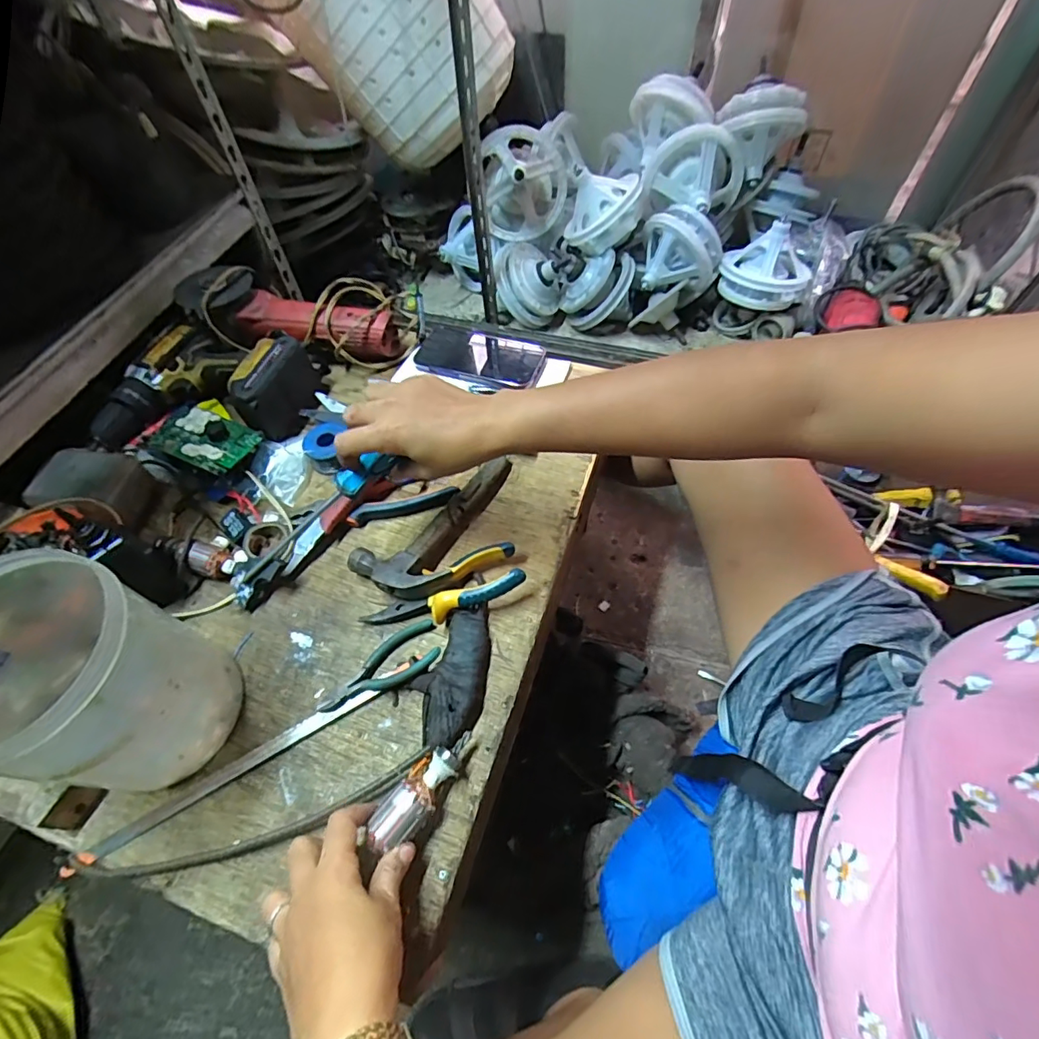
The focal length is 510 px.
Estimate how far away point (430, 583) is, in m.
0.469
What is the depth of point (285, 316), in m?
0.637
